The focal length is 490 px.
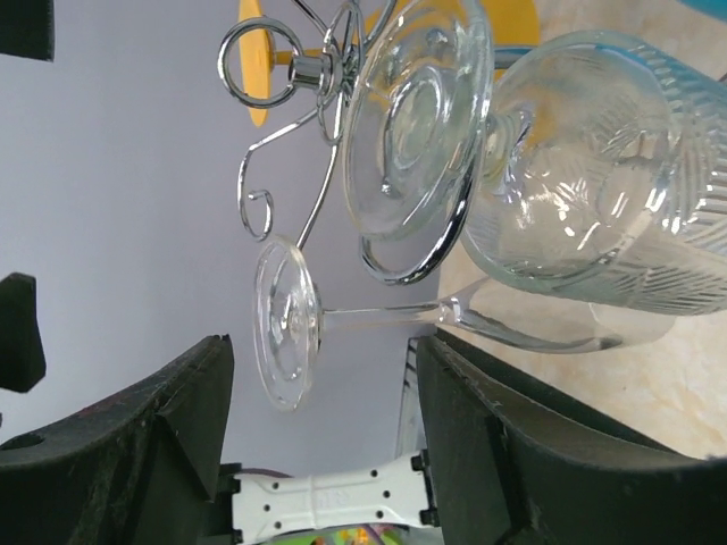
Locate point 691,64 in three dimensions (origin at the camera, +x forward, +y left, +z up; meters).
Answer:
(0.397, -0.256, 0.163)

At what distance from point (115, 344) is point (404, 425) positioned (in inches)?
17.94

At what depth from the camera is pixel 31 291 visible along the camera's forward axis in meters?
0.254

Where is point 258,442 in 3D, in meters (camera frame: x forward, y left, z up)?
(0.722, 0.158, -0.253)

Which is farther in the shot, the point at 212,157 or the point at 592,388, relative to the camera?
the point at 212,157

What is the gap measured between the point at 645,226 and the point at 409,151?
54mm

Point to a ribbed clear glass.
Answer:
[648,193]

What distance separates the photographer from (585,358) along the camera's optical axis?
0.485 meters

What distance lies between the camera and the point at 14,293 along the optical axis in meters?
0.253

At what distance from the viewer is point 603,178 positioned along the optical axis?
116 millimetres

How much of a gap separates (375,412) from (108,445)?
756mm

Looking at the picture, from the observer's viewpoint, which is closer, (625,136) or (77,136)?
(625,136)

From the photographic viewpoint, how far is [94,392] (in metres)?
0.616

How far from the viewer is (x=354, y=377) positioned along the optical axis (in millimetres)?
767

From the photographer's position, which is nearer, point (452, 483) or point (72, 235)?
point (452, 483)

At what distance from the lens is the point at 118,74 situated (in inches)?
22.29

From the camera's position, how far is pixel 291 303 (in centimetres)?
19.2

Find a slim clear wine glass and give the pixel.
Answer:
(290, 325)

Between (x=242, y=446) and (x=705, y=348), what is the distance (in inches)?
22.99
